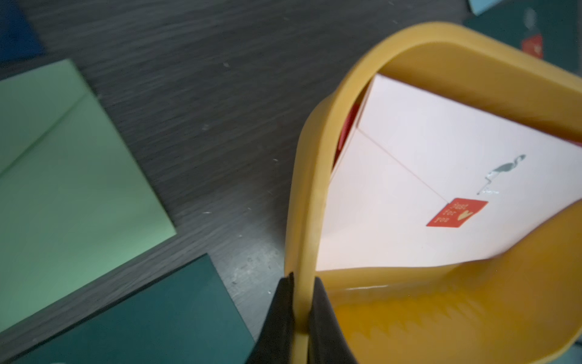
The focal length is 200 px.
Operator: Let me know the depth of the light green envelope seen at (62, 173).
Robot: 11.6cm
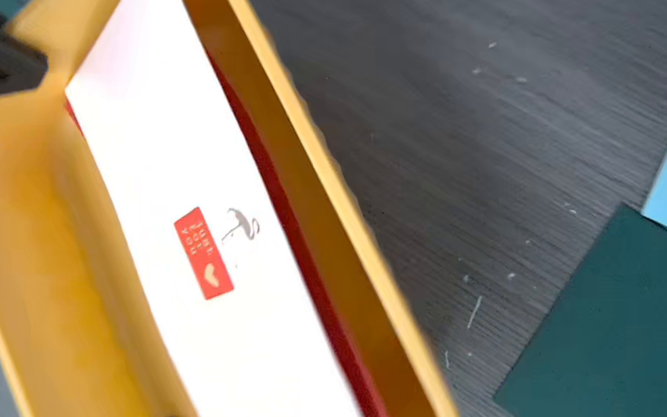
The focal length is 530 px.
Operator: Let me know the depth of the point at (341, 107).
Robot: 28.3cm
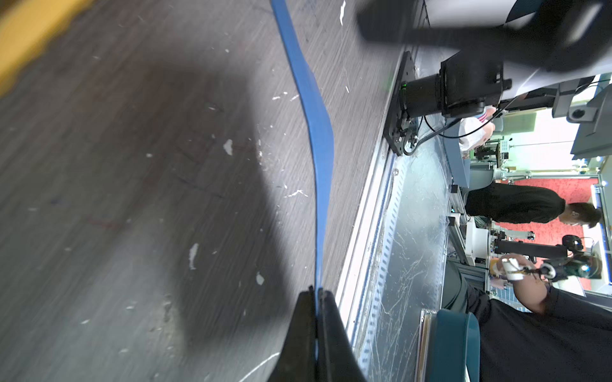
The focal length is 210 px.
Operator: Let me know the depth of the point at (444, 345).
Robot: 46.4cm
